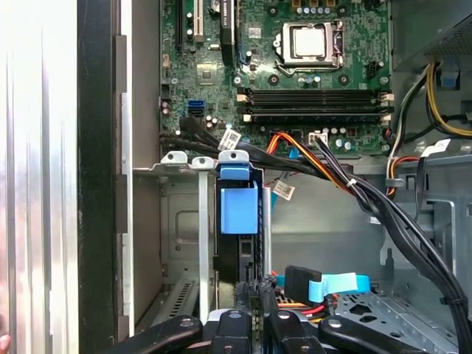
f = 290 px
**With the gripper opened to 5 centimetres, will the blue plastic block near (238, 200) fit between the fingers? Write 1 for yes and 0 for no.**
1

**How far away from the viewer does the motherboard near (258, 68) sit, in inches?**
Roughly 12.1 inches.

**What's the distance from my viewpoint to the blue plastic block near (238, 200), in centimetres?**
Roughly 16.7 centimetres.

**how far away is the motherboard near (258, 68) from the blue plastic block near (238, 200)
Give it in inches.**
Roughly 7.6 inches.

